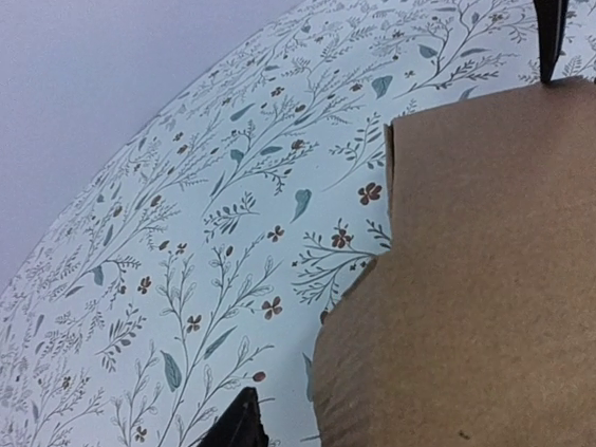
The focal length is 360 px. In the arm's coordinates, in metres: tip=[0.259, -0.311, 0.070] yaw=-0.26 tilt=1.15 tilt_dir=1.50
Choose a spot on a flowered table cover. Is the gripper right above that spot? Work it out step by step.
Flowered table cover: at (184, 284)
Where the gripper would land: (388, 426)
Gap right in the image ≈ -0.145 m
Gap up in the image ≈ 0.103 m
Image right, in the arm's axes = (cos(yaw), sin(yaw)) = (cos(-0.26), sin(-0.26)) = (0.966, -0.257)
Image up, in the arm's axes = (-sin(yaw), cos(yaw)) = (0.257, 0.966)
Move = gap right × image right + gap up × image up = -0.145 × (0.966, -0.257) + 0.103 × (0.257, 0.966) = (-0.114, 0.137) m
New position = tip + move = (0.259, -0.311) + (-0.114, 0.137) = (0.145, -0.174) m
Length of the move = √((-0.114)² + 0.137²) = 0.178 m
Lined up (within 0.02 m)? 0.178 ≥ 0.02, so no
